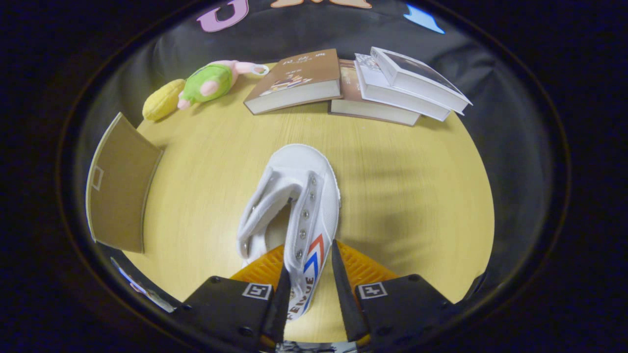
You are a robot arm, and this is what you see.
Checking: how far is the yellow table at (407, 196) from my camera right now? 20 cm.
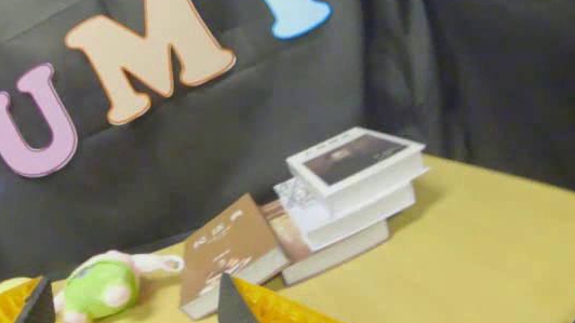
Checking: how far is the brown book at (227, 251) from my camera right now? 53 cm.
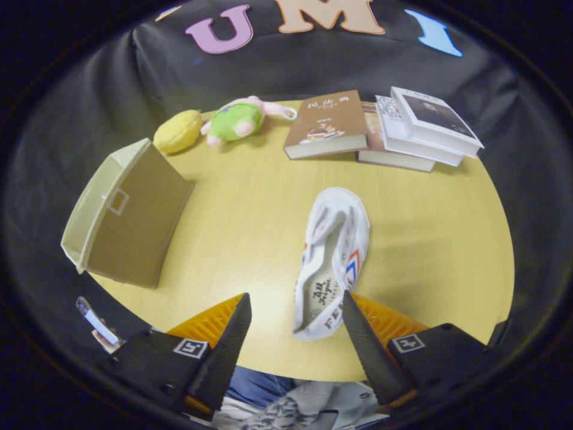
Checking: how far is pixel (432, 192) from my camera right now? 29 cm.
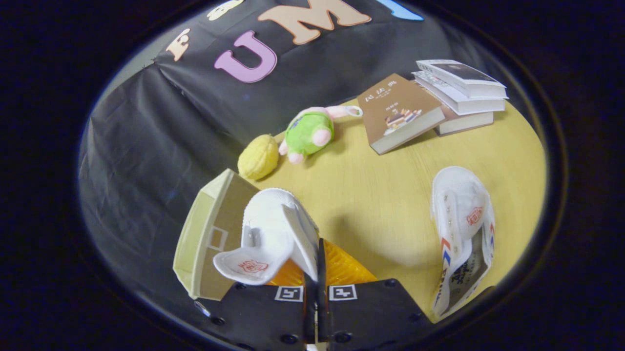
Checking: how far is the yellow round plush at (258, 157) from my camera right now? 47 cm.
